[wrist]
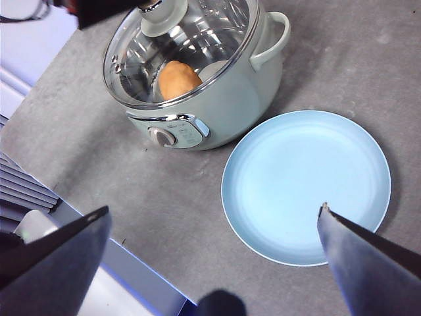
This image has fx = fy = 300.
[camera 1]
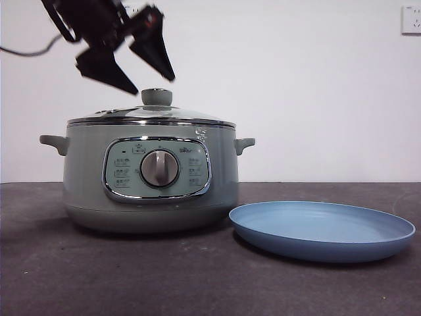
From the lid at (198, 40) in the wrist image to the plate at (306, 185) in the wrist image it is 0.310 m.
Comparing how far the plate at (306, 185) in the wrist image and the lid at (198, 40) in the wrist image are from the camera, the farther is the lid.
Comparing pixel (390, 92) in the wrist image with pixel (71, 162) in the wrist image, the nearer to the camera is pixel (390, 92) in the wrist image.
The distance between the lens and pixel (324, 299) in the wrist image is 0.324 m.
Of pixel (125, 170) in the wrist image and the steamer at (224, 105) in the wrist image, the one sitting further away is pixel (125, 170) in the wrist image.
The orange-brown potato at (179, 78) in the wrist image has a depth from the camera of 0.411 m.
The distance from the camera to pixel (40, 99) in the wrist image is 0.766 m.
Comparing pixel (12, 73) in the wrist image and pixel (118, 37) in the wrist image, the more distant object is pixel (12, 73) in the wrist image.
